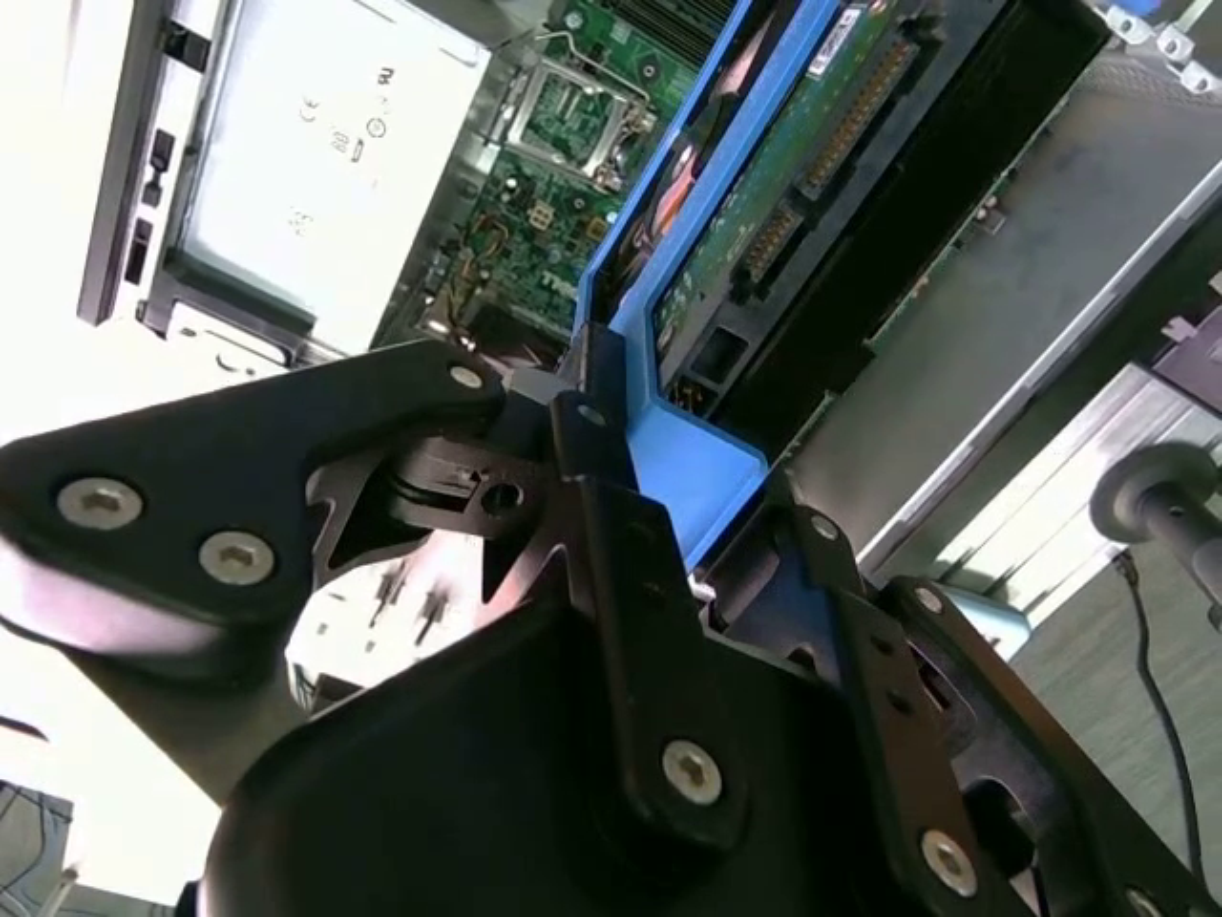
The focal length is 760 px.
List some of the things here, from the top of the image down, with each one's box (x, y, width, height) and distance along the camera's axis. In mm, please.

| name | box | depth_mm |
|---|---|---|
| green circuit board | [441, 0, 254, 340] | 419 |
| green circuit board | [653, 4, 258, 355] | 124 |

